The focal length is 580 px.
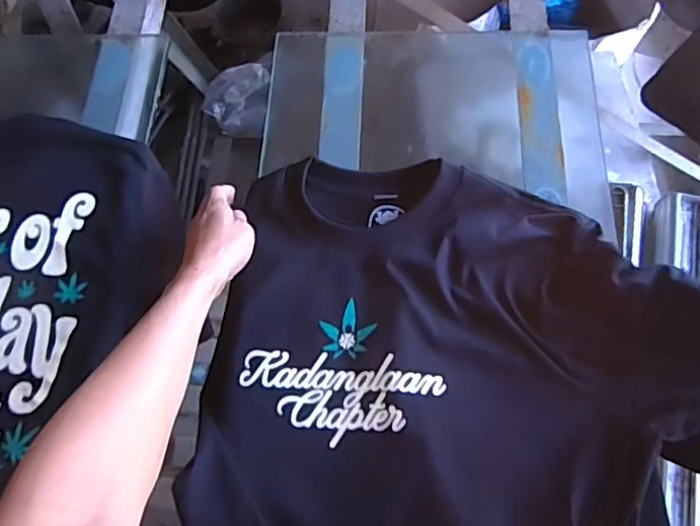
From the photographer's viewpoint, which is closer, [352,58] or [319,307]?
[319,307]

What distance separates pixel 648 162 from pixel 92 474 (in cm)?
130.6

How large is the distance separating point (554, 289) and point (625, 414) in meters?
0.134

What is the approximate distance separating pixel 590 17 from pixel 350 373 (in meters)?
1.534

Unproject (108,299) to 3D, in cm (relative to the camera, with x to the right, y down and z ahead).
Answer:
(-26.7, 3.9, 67.2)

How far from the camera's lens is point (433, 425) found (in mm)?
563

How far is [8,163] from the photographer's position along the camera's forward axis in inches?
29.10

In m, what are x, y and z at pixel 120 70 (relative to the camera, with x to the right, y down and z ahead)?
(-0.303, -0.257, 0.781)

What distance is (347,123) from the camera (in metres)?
0.728

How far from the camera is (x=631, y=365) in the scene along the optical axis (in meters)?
0.544

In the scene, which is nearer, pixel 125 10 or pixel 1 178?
pixel 1 178

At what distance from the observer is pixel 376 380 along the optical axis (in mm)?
587

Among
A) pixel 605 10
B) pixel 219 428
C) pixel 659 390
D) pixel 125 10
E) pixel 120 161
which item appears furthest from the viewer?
pixel 605 10

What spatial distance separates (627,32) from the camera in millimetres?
1462

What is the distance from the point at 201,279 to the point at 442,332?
0.245 metres

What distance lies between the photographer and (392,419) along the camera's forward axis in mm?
570

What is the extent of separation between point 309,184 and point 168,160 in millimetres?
1015

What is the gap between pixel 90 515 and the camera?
383 millimetres

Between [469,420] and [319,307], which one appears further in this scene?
[319,307]

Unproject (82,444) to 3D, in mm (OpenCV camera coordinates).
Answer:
(-175, 119, 405)

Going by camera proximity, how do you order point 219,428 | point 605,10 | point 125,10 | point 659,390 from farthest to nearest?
point 605,10
point 125,10
point 219,428
point 659,390

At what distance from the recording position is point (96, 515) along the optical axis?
38.6 centimetres

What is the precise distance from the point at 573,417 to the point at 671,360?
104 millimetres
